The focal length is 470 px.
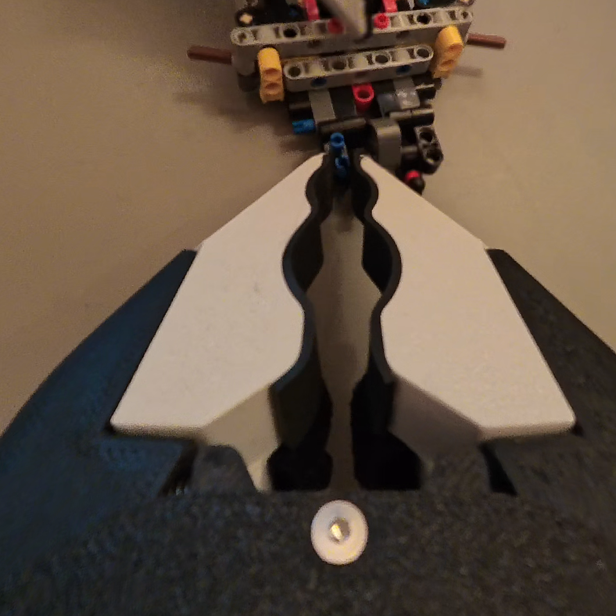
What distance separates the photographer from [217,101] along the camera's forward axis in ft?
0.563

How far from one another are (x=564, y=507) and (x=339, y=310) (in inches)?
4.32

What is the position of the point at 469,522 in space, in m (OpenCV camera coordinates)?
(0.018, 0.022, 0.055)

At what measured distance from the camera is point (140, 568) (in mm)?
55

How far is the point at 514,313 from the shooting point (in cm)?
8.0

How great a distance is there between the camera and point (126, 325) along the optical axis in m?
0.084

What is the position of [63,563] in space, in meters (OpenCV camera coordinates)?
(-0.024, 0.024, 0.056)

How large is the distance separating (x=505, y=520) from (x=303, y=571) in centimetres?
2.2

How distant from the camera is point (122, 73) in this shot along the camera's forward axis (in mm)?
173

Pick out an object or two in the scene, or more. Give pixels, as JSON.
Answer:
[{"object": "blue pin", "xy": [338, 143]}]

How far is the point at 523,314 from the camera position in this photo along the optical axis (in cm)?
8.0

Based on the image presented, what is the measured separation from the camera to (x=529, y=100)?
0.555ft

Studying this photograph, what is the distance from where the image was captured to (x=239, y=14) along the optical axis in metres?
0.149
